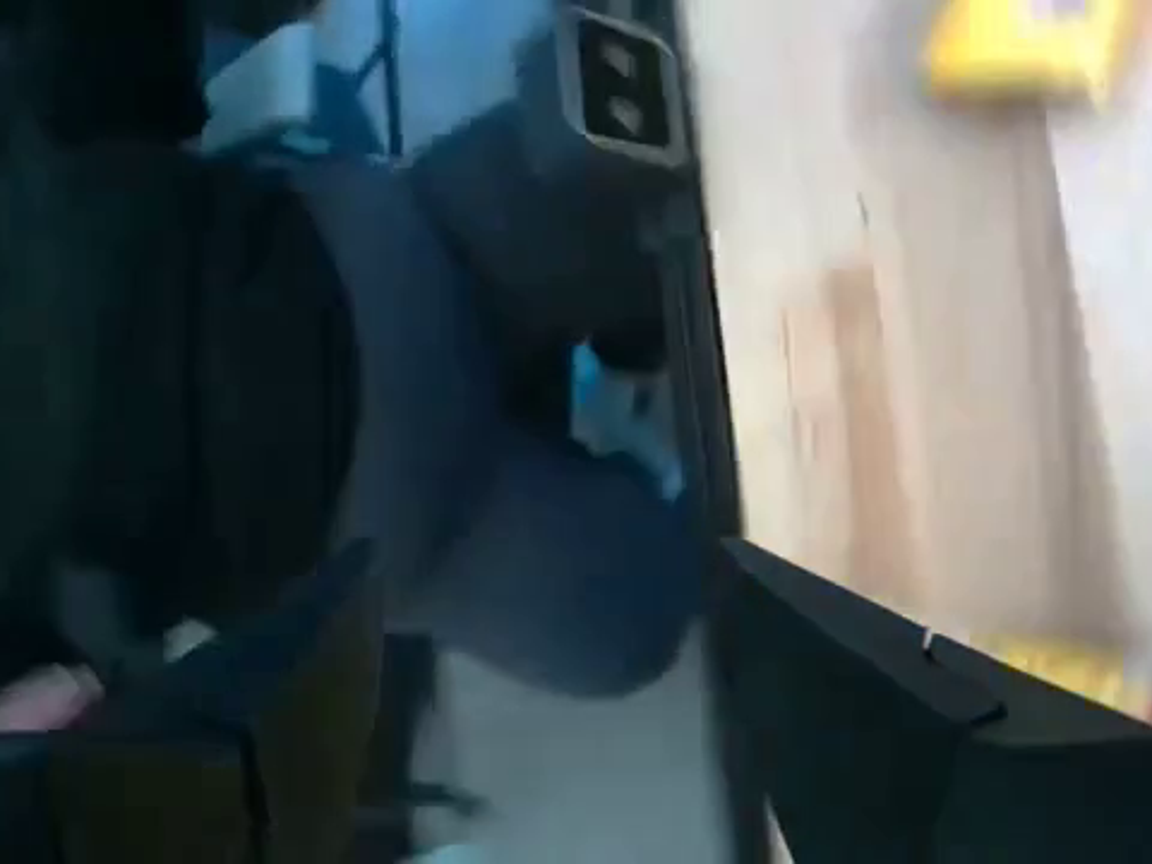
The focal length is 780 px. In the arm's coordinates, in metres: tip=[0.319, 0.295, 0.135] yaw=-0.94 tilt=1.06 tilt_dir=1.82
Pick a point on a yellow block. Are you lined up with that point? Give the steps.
Yellow block: pixel (1011, 46)
Spot straight below the gripper: (1029, 502)
Error right in the image: about 0.002 m
Error up in the image: about 0.099 m
Image right, in the arm's axes = (cos(yaw), sin(yaw)) = (cos(-0.94), sin(-0.94)) = (0.590, -0.808)
Image up, in the arm's axes = (-sin(yaw), cos(yaw)) = (0.808, 0.590)
Move = error right * image right + error up * image up = 0.002 * (0.590, -0.808) + 0.099 * (0.808, 0.590) = (0.081, 0.057) m
Target = tip + move = (0.319, 0.295) + (0.081, 0.057) = (0.400, 0.352) m
Length of the move = sqrt(0.081^2 + 0.057^2) = 0.099 m
Lined up (within 0.02 m)? 0.099 >= 0.02, so no
